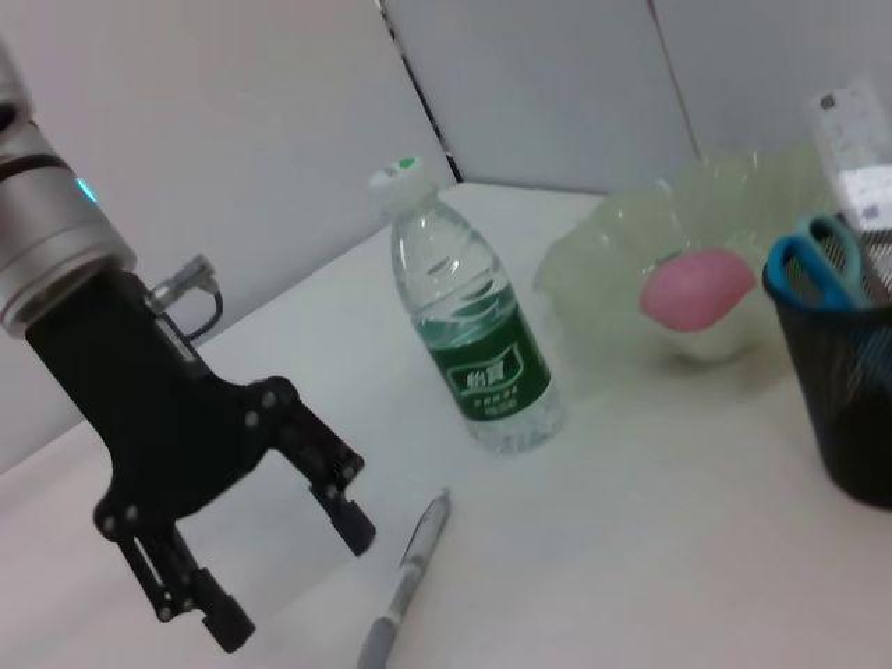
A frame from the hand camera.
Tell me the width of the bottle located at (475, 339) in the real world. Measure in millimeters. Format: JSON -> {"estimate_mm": 58}
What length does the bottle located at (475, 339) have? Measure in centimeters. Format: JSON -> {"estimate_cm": 18.0}
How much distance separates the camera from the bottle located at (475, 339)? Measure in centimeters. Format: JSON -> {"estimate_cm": 45.3}
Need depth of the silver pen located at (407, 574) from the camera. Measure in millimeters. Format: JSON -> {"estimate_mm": 434}
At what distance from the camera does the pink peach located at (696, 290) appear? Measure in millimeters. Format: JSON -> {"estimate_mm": 463}
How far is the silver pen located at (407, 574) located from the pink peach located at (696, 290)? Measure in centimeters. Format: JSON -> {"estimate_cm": 21.7}
